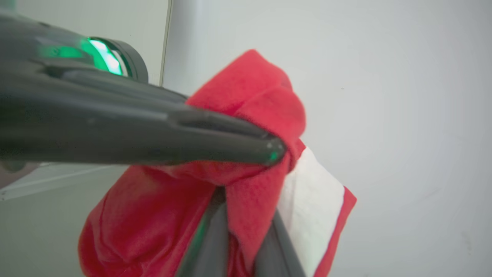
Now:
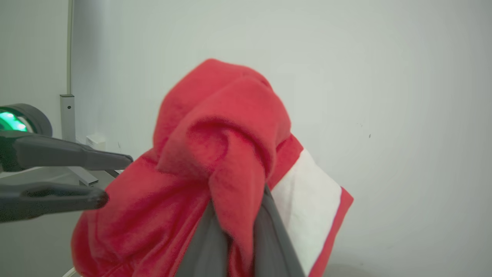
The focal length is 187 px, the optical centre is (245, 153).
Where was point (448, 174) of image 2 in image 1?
out of view
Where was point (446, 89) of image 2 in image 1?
out of view
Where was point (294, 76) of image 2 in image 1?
[428, 70]
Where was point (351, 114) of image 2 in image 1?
out of view
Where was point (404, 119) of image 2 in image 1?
out of view
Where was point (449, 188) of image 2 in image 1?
out of view
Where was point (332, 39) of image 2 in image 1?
out of view
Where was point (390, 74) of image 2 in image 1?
out of view
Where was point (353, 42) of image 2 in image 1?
out of view
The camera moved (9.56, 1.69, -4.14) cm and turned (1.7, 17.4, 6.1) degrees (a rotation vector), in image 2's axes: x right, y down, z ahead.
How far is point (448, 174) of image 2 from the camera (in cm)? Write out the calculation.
Same point in image 1: out of view, so can't triangulate
Depth by eye ≈ 38.6 cm
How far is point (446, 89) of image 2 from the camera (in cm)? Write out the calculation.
Same point in image 1: out of view, so can't triangulate
Depth by eye ≈ 35.8 cm
